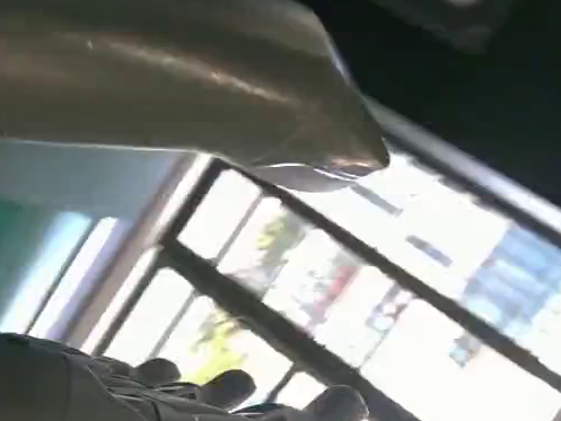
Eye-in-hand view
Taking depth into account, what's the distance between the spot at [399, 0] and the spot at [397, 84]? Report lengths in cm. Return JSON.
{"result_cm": 4.9}
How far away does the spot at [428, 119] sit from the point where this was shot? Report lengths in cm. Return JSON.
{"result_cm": 28.9}
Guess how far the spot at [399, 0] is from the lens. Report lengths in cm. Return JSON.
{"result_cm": 29.6}
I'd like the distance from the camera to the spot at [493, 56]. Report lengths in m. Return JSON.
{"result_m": 0.283}
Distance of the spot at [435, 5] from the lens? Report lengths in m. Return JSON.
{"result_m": 0.292}
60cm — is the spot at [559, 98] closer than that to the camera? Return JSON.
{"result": true}
